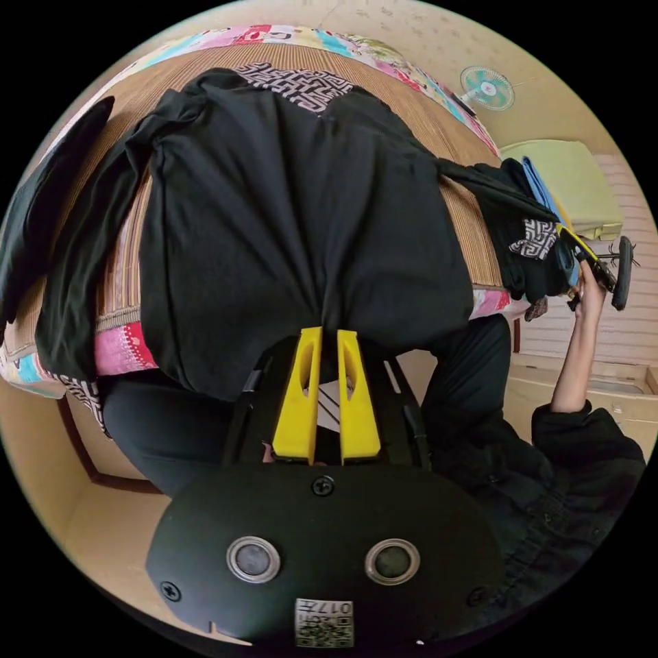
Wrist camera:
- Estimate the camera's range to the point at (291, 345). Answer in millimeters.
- Roughly 108 mm from the viewpoint.
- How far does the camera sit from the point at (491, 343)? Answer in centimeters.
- The depth is 37.5 cm.
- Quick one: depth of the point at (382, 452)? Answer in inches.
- The depth is 2.4 in.
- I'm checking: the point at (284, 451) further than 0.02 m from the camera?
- Yes
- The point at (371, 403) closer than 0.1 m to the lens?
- Yes
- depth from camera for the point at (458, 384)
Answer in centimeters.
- It's about 39.8 cm away.
